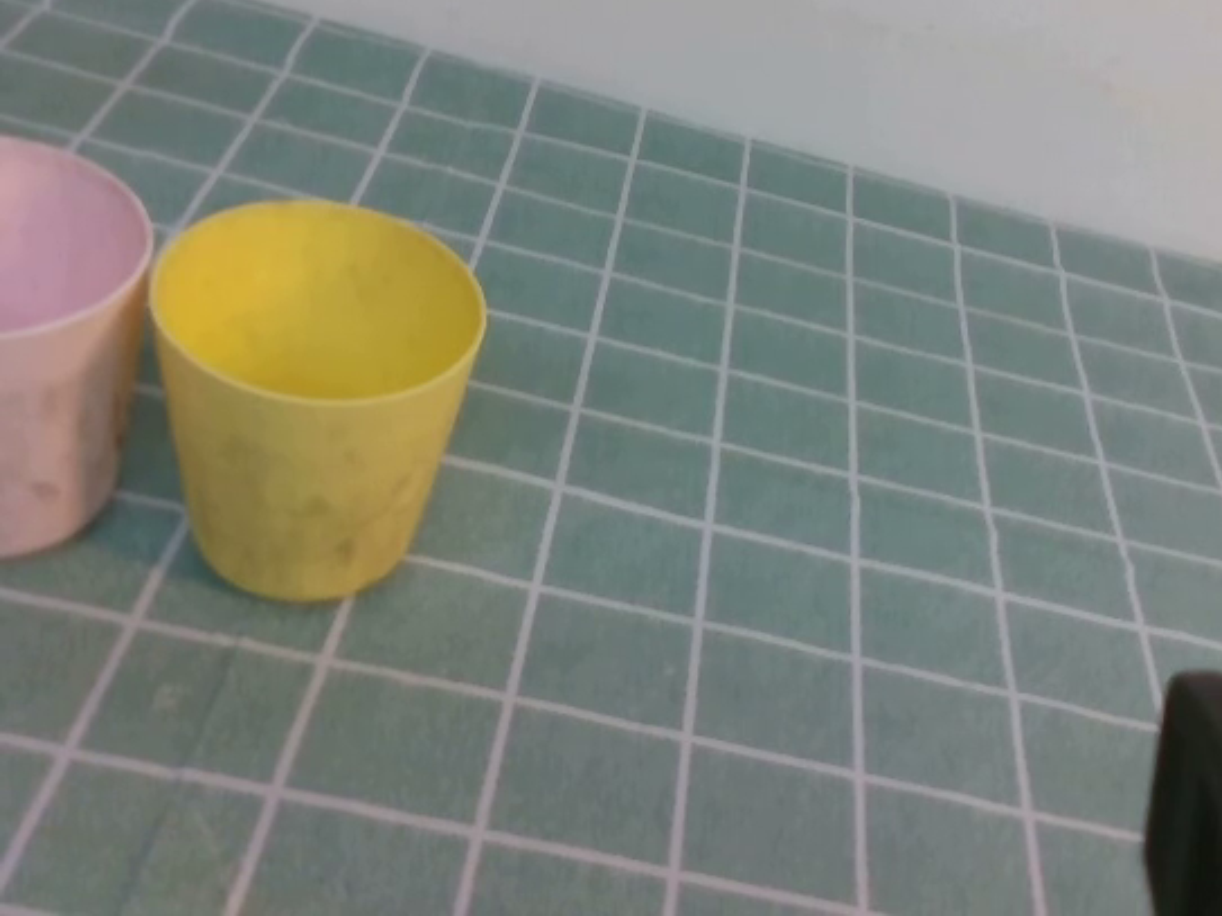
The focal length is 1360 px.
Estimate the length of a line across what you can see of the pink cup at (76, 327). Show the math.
True size ≈ 9.3 cm
Edge pixels: (76, 156), (76, 532)
Apparent size = 532 - 156 = 376 px
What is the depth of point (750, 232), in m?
0.518
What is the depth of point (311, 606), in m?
0.346
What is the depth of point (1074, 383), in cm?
50.3
